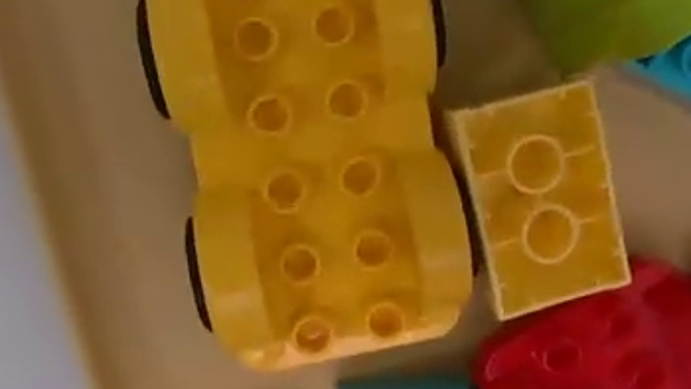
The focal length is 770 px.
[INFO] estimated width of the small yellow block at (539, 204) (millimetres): 31
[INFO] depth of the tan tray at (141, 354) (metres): 0.186
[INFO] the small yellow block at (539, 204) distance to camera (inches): 6.7
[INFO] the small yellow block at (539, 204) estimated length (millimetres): 47
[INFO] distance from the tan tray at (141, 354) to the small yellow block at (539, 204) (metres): 0.101
